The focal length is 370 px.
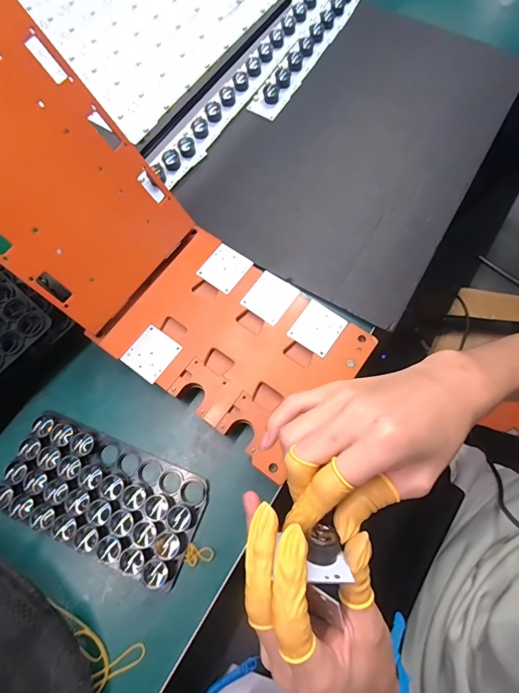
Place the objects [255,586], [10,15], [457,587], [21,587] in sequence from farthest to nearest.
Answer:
[457,587] > [21,587] > [10,15] > [255,586]

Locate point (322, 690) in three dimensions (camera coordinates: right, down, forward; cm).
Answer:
(3.2, 17.5, 18.7)

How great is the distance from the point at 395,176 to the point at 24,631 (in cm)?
61.8

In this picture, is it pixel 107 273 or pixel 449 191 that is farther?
pixel 449 191

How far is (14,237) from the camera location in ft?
1.006

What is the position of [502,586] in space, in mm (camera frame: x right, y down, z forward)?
(249, 246, 377)

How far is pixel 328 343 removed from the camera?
1.199 ft

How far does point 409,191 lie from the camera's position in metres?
0.469

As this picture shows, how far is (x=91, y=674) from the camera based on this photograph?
0.305 metres

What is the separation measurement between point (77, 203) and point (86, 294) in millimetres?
81

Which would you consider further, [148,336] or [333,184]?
[333,184]

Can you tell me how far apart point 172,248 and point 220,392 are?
0.162 metres

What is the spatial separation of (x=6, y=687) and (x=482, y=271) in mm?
1285

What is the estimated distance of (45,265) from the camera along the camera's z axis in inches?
12.81

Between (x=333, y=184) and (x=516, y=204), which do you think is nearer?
(x=333, y=184)

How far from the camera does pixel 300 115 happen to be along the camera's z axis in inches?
19.44

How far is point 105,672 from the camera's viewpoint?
0.309 meters

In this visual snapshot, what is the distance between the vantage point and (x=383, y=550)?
462mm

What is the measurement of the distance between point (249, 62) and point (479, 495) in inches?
26.21

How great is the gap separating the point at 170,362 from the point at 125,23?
54.8 cm

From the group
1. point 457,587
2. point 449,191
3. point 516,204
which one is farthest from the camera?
point 516,204

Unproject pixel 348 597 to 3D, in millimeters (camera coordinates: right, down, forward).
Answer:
(52, 148, 217)

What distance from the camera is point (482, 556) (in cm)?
41.1
